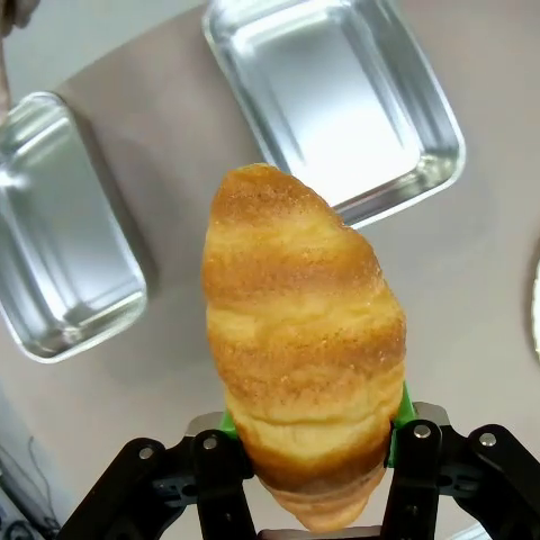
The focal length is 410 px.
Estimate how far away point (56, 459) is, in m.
0.353
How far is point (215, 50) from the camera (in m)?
0.234
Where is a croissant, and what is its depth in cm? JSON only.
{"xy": [303, 338], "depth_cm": 9.9}
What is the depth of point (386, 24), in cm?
24.8
